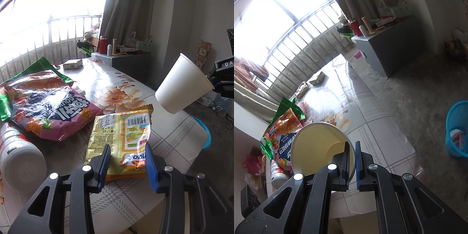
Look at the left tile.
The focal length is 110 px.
| range to the spot at pixel (74, 45) | 160.2 centimeters. |
| depth to the spot at pixel (45, 94) | 16.2 centimeters. |
| the yellow snack packet @ (122, 142) vs the purple chip bag @ (50, 107) farther | The purple chip bag. |
| distance camera to the table @ (176, 136) | 16.1 centimeters. |
| real distance the yellow snack packet @ (122, 142) to the purple chip bag @ (50, 107) | 11.7 centimeters. |
